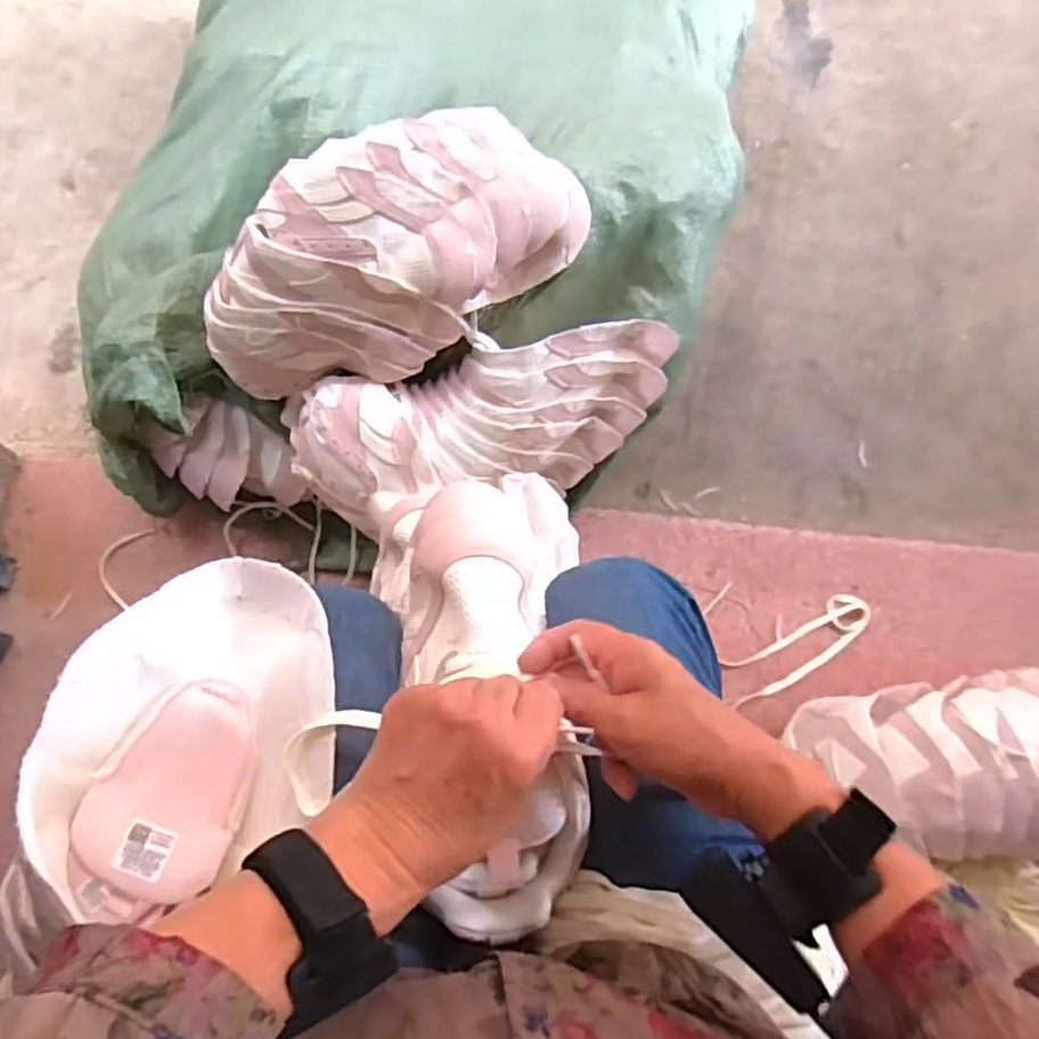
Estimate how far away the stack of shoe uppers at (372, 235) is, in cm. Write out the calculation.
Edge pixels: (212, 358), (525, 136)
Real size ≈ 36.5 cm
Size in the image = √((525 - 212)² + (358 - 136)²) = 384 px
Focal length ≈ 760 px
Distance from the camera = focal length × real size / size in the image = 760 × 36.5 / 384 = 72.2 cm
